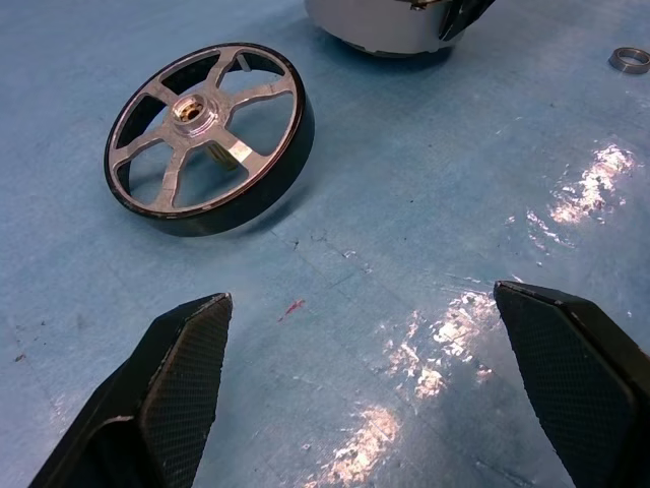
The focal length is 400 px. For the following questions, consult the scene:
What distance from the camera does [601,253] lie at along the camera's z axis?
13.5 cm

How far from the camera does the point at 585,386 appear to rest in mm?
68

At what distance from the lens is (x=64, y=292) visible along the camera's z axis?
129 millimetres

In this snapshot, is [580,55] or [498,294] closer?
[498,294]

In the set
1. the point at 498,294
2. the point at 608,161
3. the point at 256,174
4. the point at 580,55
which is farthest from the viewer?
the point at 580,55

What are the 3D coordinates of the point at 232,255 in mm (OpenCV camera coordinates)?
(-32, 3, 135)

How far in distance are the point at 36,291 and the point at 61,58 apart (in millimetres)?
145

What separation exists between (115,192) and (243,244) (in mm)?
48

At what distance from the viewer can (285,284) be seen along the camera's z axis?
13.0 centimetres

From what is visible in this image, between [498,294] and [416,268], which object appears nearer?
[498,294]

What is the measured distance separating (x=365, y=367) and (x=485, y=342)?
3.7 cm

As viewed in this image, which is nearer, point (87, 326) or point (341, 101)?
point (87, 326)

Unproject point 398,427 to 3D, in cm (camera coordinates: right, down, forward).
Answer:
(1.9, 4.9, 10.7)

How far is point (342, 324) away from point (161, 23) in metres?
0.213

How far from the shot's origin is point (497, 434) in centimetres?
10.6

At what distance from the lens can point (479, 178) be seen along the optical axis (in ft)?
0.499

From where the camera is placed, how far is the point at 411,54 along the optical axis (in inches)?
7.67

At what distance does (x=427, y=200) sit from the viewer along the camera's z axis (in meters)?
0.147

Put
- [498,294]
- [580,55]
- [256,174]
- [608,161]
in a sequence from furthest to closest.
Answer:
[580,55], [608,161], [256,174], [498,294]

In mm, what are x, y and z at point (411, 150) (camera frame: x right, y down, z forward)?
(34, -38, 160)

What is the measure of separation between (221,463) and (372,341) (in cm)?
5.2

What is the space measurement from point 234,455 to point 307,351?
1.32 inches

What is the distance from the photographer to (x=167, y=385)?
0.067m
